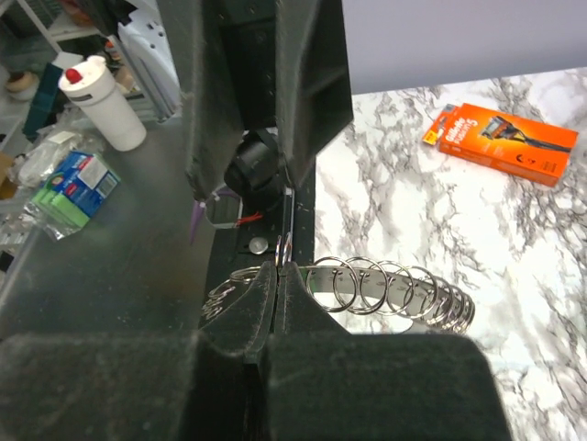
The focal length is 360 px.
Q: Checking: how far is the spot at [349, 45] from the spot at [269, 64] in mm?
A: approximately 559 mm
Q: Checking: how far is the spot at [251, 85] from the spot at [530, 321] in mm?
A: approximately 438 mm
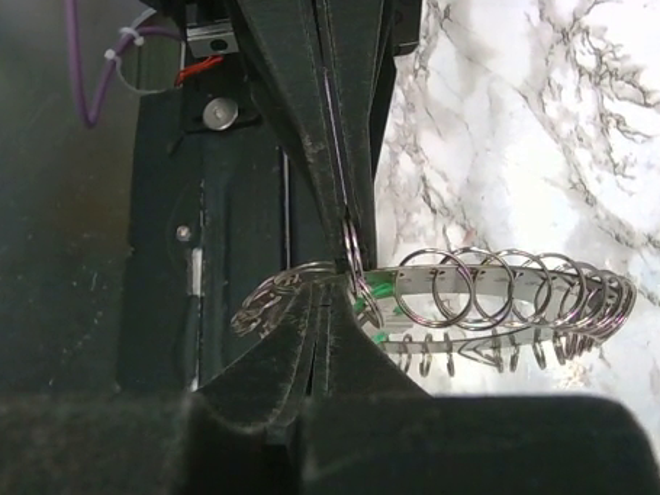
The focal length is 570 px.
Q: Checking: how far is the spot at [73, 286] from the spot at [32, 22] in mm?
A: approximately 296 mm
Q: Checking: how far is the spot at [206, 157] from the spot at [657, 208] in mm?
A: approximately 322 mm
